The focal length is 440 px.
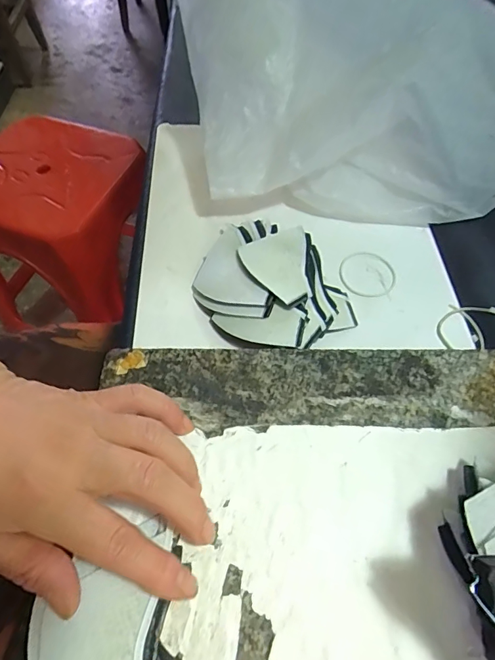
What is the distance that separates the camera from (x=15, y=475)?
197mm

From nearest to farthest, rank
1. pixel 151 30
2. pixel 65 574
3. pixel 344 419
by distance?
pixel 65 574, pixel 344 419, pixel 151 30

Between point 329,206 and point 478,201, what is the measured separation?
0.126 m

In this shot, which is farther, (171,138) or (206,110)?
(171,138)

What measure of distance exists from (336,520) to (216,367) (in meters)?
0.117

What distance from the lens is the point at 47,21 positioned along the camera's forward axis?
220.9cm

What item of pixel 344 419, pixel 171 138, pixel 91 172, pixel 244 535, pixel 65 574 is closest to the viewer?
pixel 65 574

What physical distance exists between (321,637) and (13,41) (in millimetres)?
2231

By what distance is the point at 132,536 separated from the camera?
0.668 feet

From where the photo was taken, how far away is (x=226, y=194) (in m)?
0.372

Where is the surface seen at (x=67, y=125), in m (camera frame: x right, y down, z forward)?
(-0.373, -0.425, 0.905)

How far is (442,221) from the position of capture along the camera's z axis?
0.391 meters

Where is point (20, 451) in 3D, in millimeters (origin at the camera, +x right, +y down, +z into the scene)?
(-104, 56, 200)

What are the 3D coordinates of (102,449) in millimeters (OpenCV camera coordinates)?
(-71, 58, 212)

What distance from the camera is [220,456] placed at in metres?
0.258

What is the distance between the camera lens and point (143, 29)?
2068 millimetres

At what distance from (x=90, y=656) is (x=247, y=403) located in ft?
0.484

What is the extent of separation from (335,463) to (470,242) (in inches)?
10.02

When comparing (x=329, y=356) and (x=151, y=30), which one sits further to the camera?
(x=151, y=30)

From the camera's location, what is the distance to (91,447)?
21.2cm

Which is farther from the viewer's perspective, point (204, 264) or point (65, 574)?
point (204, 264)

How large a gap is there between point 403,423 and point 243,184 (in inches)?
9.06

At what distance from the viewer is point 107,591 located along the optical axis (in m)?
0.215
